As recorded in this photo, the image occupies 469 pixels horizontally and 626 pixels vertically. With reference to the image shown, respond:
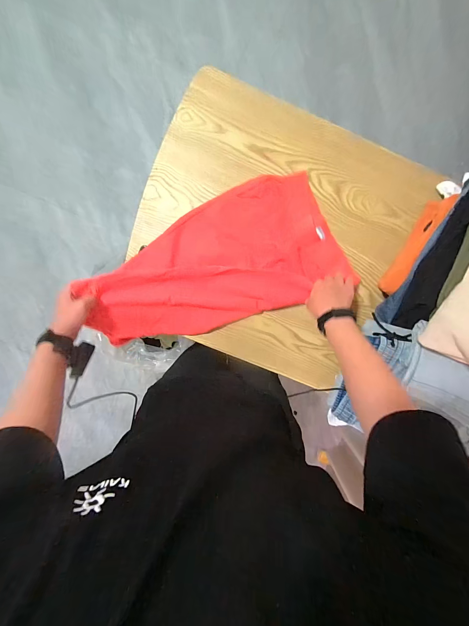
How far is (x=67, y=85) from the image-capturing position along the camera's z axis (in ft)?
4.286

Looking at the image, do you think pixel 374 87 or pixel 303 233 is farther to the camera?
pixel 374 87

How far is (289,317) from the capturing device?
67.6 cm

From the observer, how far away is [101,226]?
1331mm

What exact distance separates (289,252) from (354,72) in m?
1.216

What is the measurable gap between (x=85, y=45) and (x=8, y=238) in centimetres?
99.5

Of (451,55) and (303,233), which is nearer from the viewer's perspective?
(303,233)

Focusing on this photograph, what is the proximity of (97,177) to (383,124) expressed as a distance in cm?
141.4

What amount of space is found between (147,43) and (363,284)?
58.71 inches

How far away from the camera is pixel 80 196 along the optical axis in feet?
4.439

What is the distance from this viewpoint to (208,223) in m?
0.626

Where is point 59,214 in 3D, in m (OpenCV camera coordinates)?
(-0.900, -0.507, 1.393)

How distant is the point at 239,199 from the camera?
62.5 cm

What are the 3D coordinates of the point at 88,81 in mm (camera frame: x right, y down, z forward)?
(-700, -1110, 1297)

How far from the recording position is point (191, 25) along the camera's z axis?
1.228 m

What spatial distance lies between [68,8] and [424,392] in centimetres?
206.0

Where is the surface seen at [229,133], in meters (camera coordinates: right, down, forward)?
(-0.010, -0.406, 0.612)

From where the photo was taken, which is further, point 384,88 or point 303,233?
point 384,88

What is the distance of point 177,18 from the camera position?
47.60 inches

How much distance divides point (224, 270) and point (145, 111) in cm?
110.3

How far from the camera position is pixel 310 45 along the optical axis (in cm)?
124.7
